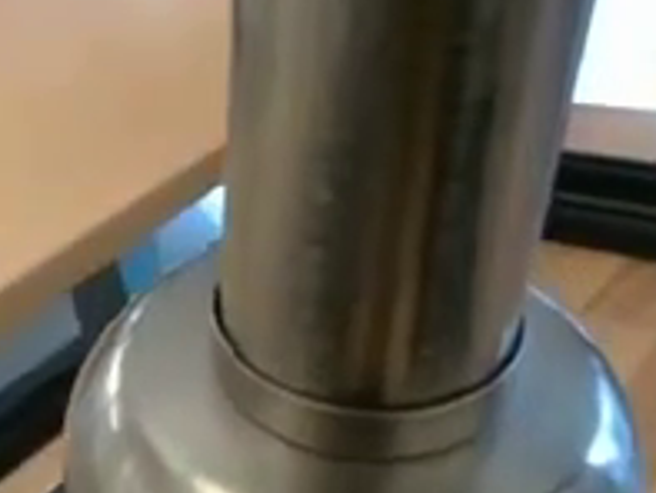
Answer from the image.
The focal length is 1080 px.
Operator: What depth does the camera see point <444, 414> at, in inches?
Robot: 2.7 inches
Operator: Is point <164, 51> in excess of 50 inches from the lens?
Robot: no
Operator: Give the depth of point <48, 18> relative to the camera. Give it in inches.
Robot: 43.0 inches
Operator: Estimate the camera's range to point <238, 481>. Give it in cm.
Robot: 6.8 centimetres
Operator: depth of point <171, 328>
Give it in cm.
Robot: 7.6 centimetres
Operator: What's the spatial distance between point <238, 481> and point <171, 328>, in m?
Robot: 0.013 metres
